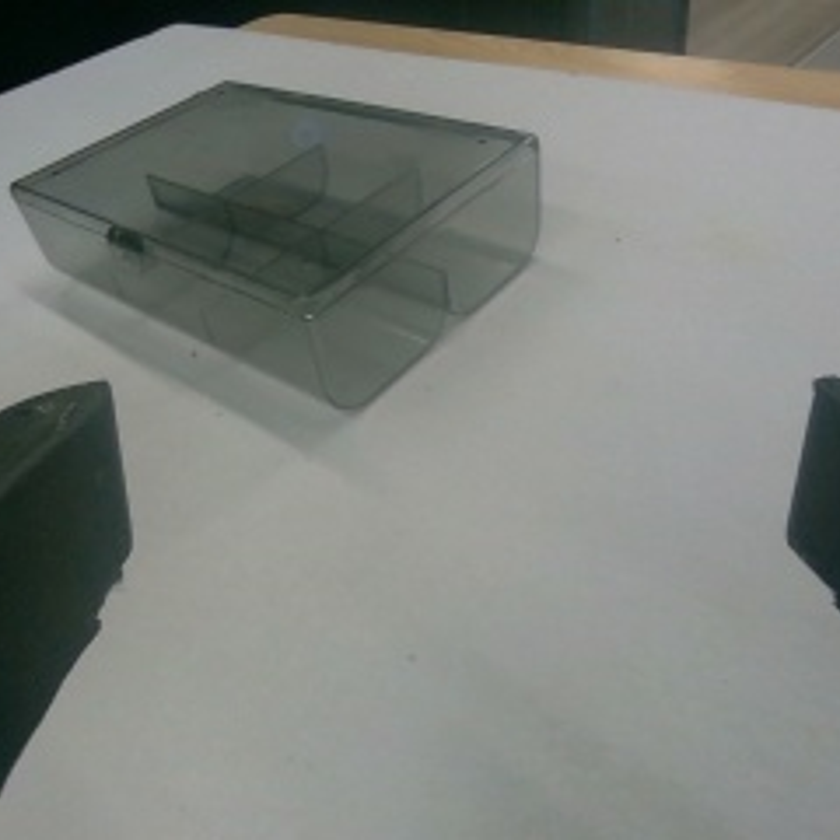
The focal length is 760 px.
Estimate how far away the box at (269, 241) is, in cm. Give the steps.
Physical span ≈ 20.4 cm
Endpoints: (14, 196), (507, 283)
Apparent span = sqrt((507 - 14)^2 + (283 - 196)^2) = 501 px
Distance = focal length * physical span / apparent span = 760 * 20.4 / 501 = 30.9 cm
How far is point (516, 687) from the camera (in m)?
0.175
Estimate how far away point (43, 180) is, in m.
0.321
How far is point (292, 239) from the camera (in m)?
0.308
